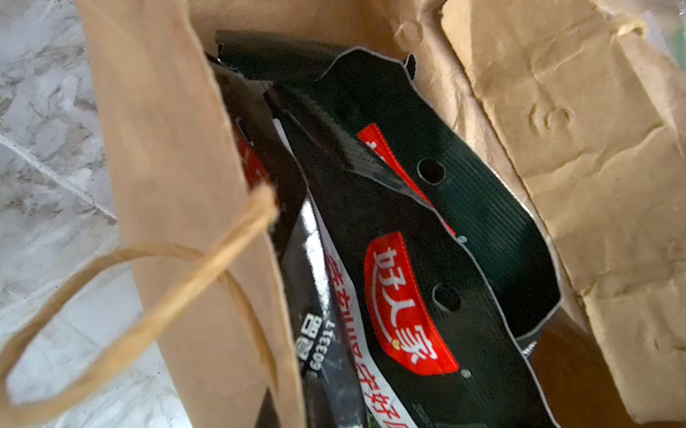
In three-dimensional space, how far apart are the point at (21, 155) and the point at (585, 75)?
Roughly 0.36 meters.

am i right that the point at (585, 75) is further from camera than the point at (21, 155)
No.

distance camera the point at (75, 235)
Roughly 0.27 meters.

depth from camera for the point at (642, 279)
Roughly 0.16 meters.

Would you say the point at (461, 6) or the point at (6, 188) is farther from the camera?
The point at (6, 188).

Camera distance of the point at (640, 370)?
Roughly 0.17 meters.

Distance of the point at (6, 188) relative to the point at (642, 279)?
Roughly 0.39 meters.

Not the pixel distance, the real one: how far is the point at (75, 235) from the point at (461, 6)?
Roughly 0.30 meters.

